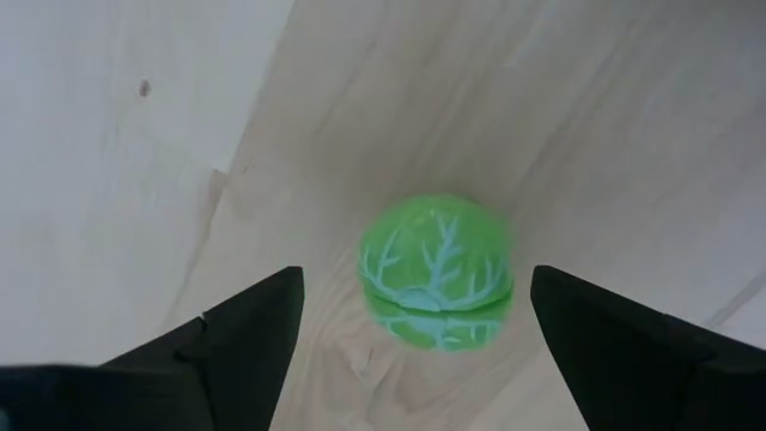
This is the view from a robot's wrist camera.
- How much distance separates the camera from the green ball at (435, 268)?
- 107 mm
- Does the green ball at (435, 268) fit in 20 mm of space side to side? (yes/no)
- No
